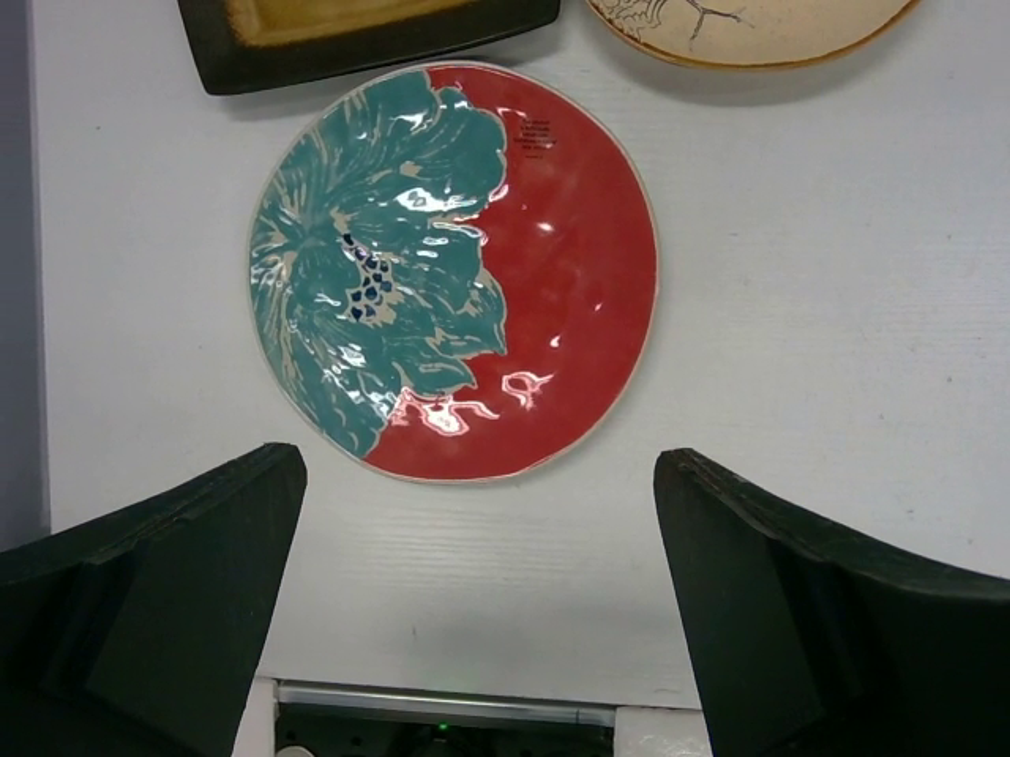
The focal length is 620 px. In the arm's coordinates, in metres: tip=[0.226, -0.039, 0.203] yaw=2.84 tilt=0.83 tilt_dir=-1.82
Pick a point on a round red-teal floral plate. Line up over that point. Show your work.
Round red-teal floral plate: pixel (453, 235)
Spot straight below the gripper: (508, 403)
Offset right in the picture: about -0.030 m
Offset up in the picture: about 0.089 m
Picture right, in the arm's axes = (cos(yaw), sin(yaw)) = (cos(2.84), sin(2.84)) = (-0.955, 0.297)
Picture up, in the arm's axes = (-sin(yaw), cos(yaw)) = (-0.297, -0.955)
Move = offset right * picture right + offset up * picture up = -0.030 * (-0.955, 0.297) + 0.089 * (-0.297, -0.955) = (0.002, -0.094) m
Goal = tip + move = (0.226, -0.039) + (0.002, -0.094) = (0.228, -0.133) m
Distance to move = sqrt(0.002^2 + (-0.094)^2) = 0.094 m
Lined up before the move (within 0.02 m)? 0.094 >= 0.02, so no
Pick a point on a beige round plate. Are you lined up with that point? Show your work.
Beige round plate: pixel (696, 32)
Spot straight below the gripper: (508, 403)
Offset right in the picture: about 0.093 m
Offset up in the picture: about 0.188 m
Picture right, in the arm's axes = (cos(yaw), sin(yaw)) = (cos(2.84), sin(2.84)) = (-0.955, 0.297)
Picture up, in the arm's axes = (-sin(yaw), cos(yaw)) = (-0.297, -0.955)
Move = offset right * picture right + offset up * picture up = 0.093 * (-0.955, 0.297) + 0.188 * (-0.297, -0.955) = (-0.145, -0.152) m
Goal = tip + move = (0.226, -0.039) + (-0.145, -0.152) = (0.081, -0.191) m
Distance to move = sqrt((-0.145)^2 + (-0.152)^2) = 0.210 m
Lined up (within 0.02 m)? 0.210 >= 0.02, so no
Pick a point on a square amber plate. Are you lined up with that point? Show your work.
Square amber plate: pixel (250, 46)
Spot straight below the gripper: (508, 403)
Offset right in the picture: about -0.137 m
Offset up in the picture: about 0.187 m
Picture right, in the arm's axes = (cos(yaw), sin(yaw)) = (cos(2.84), sin(2.84)) = (-0.955, 0.297)
Picture up, in the arm's axes = (-sin(yaw), cos(yaw)) = (-0.297, -0.955)
Move = offset right * picture right + offset up * picture up = -0.137 * (-0.955, 0.297) + 0.187 * (-0.297, -0.955) = (0.075, -0.219) m
Goal = tip + move = (0.226, -0.039) + (0.075, -0.219) = (0.301, -0.258) m
Distance to move = sqrt(0.075^2 + (-0.219)^2) = 0.231 m
Lined up (within 0.02 m)? 0.231 >= 0.02, so no
